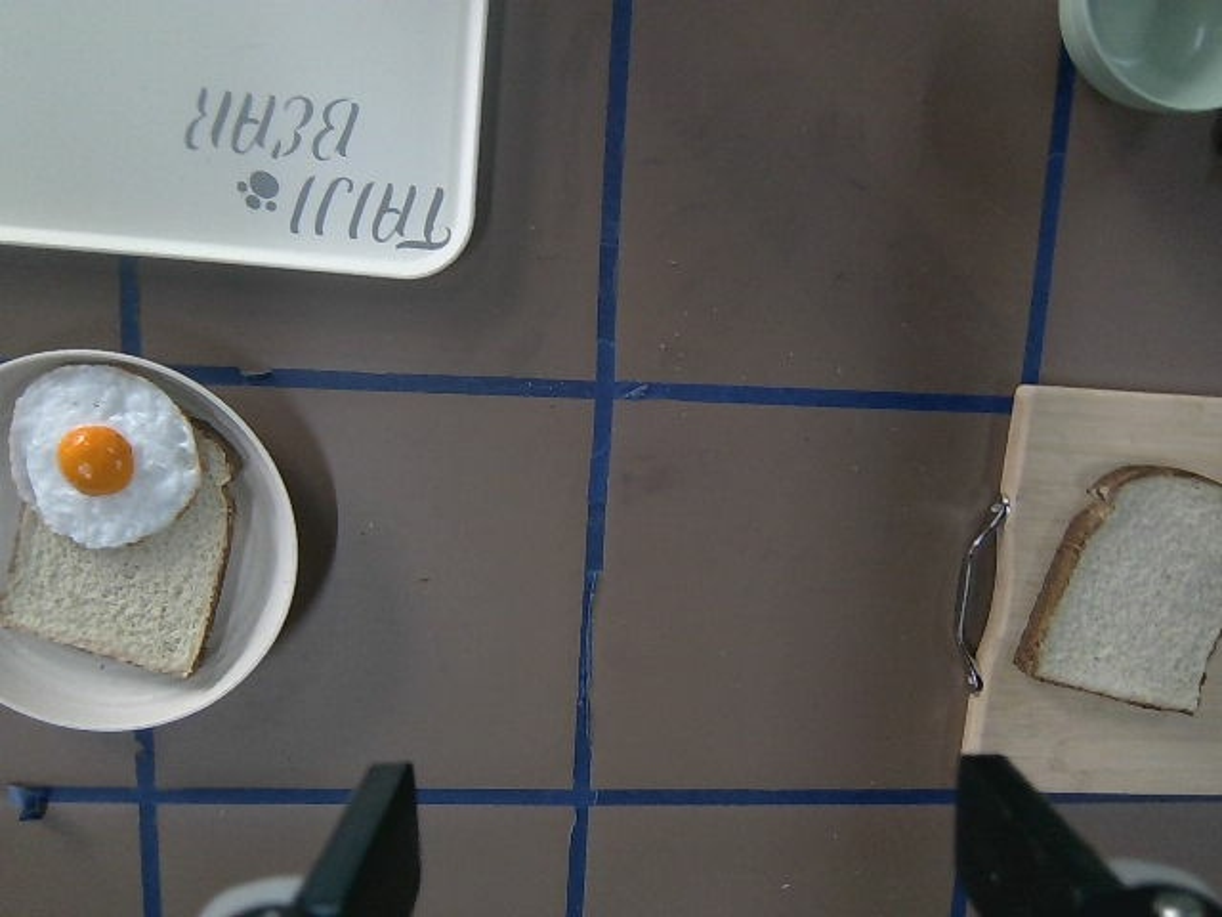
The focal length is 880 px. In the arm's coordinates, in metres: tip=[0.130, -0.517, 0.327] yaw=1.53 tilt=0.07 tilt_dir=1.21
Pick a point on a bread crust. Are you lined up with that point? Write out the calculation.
Bread crust: at (1110, 486)
Where the gripper would land: (600, 498)
Gap right in the image ≈ 0.278 m
Gap up in the image ≈ 0.001 m
Image right, in the arm's axes = (cos(yaw), sin(yaw)) = (cos(1.53), sin(1.53)) = (0.041, 0.999)
Image up, in the arm's axes = (-sin(yaw), cos(yaw)) = (-0.999, 0.041)
Move = gap right × image right + gap up × image up = 0.278 × (0.041, 0.999) + 0.001 × (-0.999, 0.041) = (0.010, 0.278) m
New position = tip + move = (0.130, -0.517) + (0.010, 0.278) = (0.140, -0.239) m
Distance to move = √(0.010² + 0.278²) = 0.278 m
Lined up (within 0.02 m)? 0.278 ≥ 0.02, so no
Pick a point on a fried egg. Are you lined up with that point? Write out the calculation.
Fried egg: at (104, 459)
Where the gripper would land: (600, 498)
Gap right in the image ≈ -0.242 m
Gap up in the image ≈ 0.032 m
Image right, in the arm's axes = (cos(yaw), sin(yaw)) = (cos(1.53), sin(1.53)) = (0.041, 0.999)
Image up, in the arm's axes = (-sin(yaw), cos(yaw)) = (-0.999, 0.041)
Move = gap right × image right + gap up × image up = -0.242 × (0.041, 0.999) + 0.032 × (-0.999, 0.041) = (-0.042, -0.240) m
New position = tip + move = (0.130, -0.517) + (-0.042, -0.240) = (0.088, -0.757) m
Distance to move = √((-0.042)² + (-0.240)²) = 0.244 m
Lined up (within 0.02 m)? 0.244 ≥ 0.02, so no
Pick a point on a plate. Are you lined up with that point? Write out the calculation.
Plate: at (52, 682)
Where the gripper would land: (600, 498)
Gap right in the image ≈ -0.292 m
Gap up in the image ≈ -0.089 m
Image right, in the arm's axes = (cos(yaw), sin(yaw)) = (cos(1.53), sin(1.53)) = (0.041, 0.999)
Image up, in the arm's axes = (-sin(yaw), cos(yaw)) = (-0.999, 0.041)
Move = gap right × image right + gap up × image up = -0.292 × (0.041, 0.999) + (-0.089) × (-0.999, 0.041) = (0.077, -0.295) m
New position = tip + move = (0.130, -0.517) + (0.077, -0.295) = (0.207, -0.812) m
Distance to move = √(0.077² + (-0.295)²) = 0.305 m
Lined up (within 0.02 m)? 0.305 ≥ 0.02, so no
